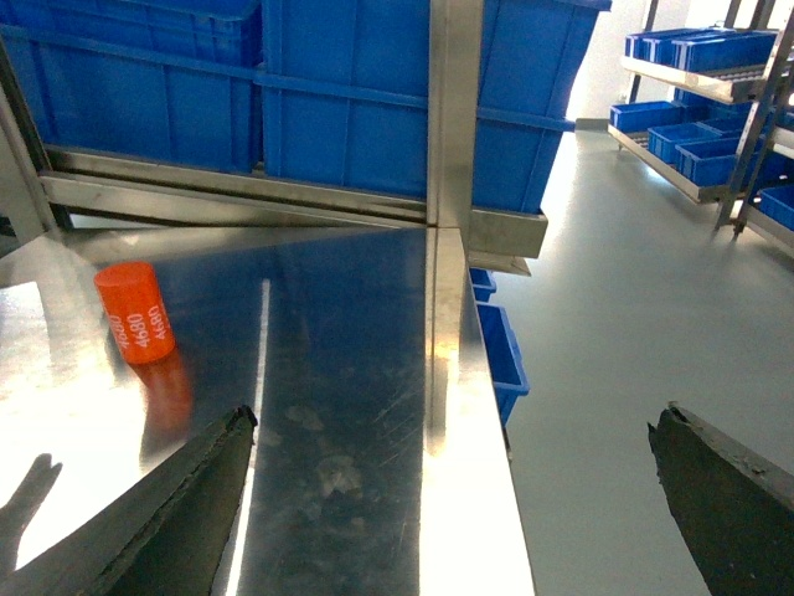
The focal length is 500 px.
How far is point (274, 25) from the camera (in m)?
0.686
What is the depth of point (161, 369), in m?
0.450
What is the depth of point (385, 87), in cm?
72.4
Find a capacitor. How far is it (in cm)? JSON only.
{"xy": [133, 314], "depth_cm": 43.0}
